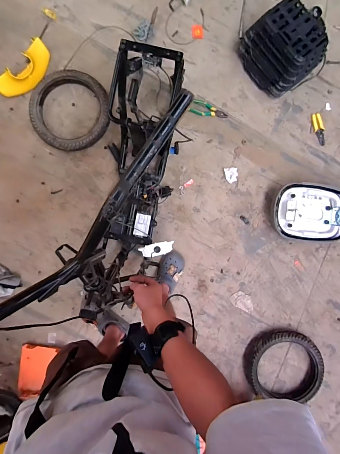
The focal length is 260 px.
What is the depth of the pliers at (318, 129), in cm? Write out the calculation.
Opposite edges: (314, 113), (323, 146)
Actual span parallel to the image plane ~ 16.9 cm
Span in pixels = sqrt((323 - 314)**2 + (146 - 113)**2) = 34 px
Depth = focal length * actual span / span in pixels = 260 * 16.9 / 34 = 129.2 cm
